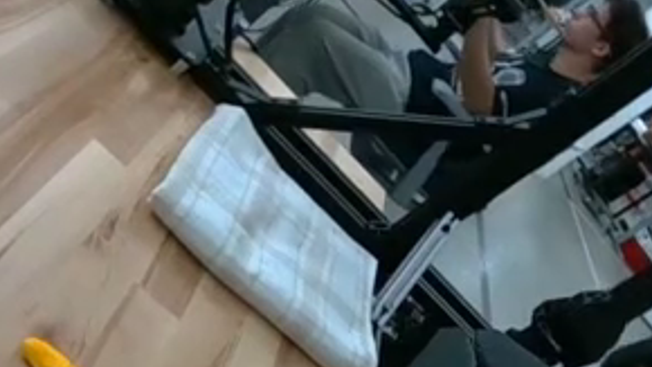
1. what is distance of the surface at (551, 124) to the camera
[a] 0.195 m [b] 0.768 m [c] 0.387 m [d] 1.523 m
[b] 0.768 m
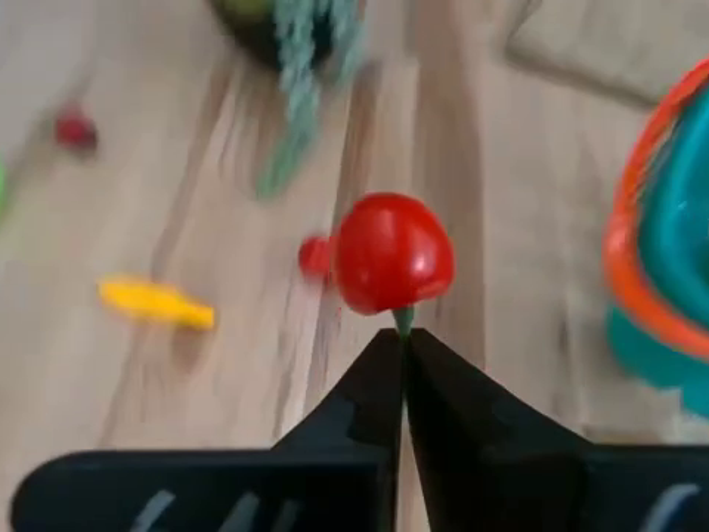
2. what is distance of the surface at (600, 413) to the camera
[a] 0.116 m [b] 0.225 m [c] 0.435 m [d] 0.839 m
[b] 0.225 m
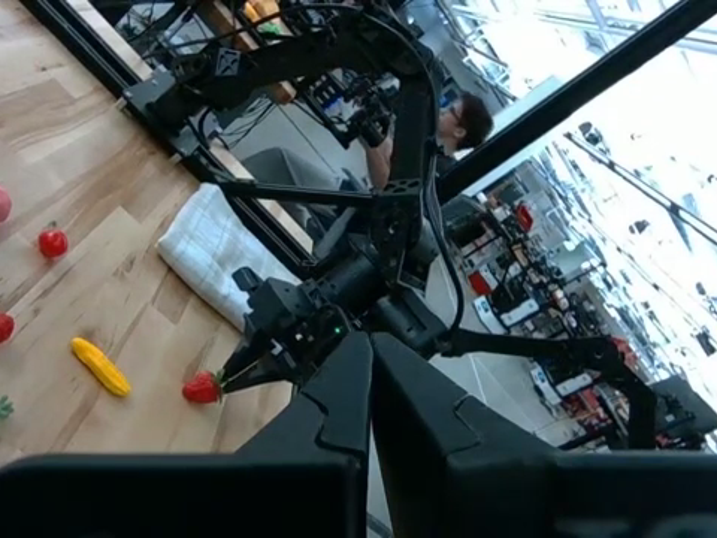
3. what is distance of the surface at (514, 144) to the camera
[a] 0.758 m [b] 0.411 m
[a] 0.758 m
